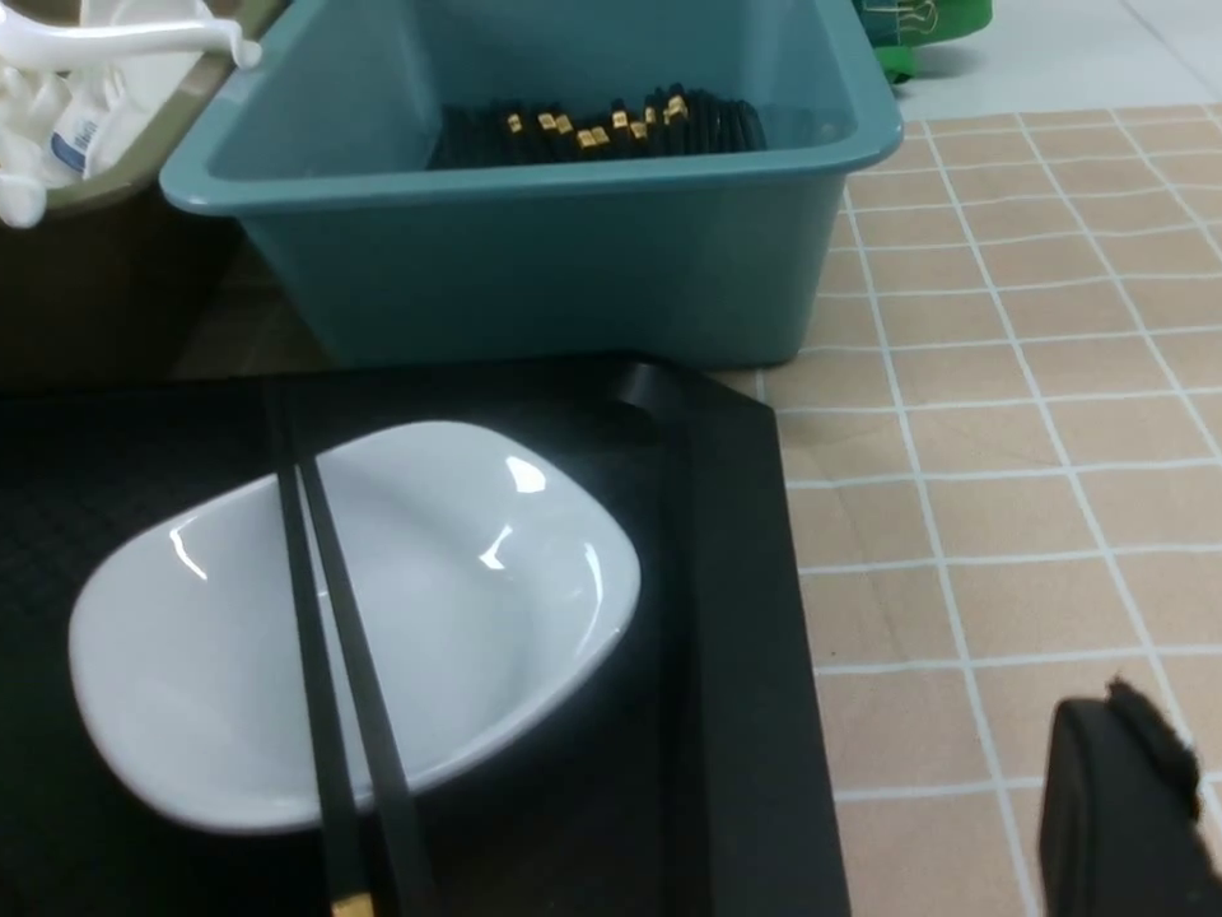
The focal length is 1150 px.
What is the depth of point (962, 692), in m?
0.312
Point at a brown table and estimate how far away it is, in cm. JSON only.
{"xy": [1152, 383], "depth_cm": 42.5}
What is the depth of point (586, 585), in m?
0.297
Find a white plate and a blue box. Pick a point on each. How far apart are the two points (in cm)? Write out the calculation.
White plate: pixel (479, 597), depth ≈ 33.0 cm
Blue box: pixel (517, 266), depth ≈ 38.0 cm
Offset across the image ≈ 10.4 cm
Depth offset = 38.0 - 33.0 = 5.0 cm
Straight-line distance = √(offset across the image² + depth offset²) = √(10.4² + 5.0²) = 11.5 cm
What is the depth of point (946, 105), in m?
0.641
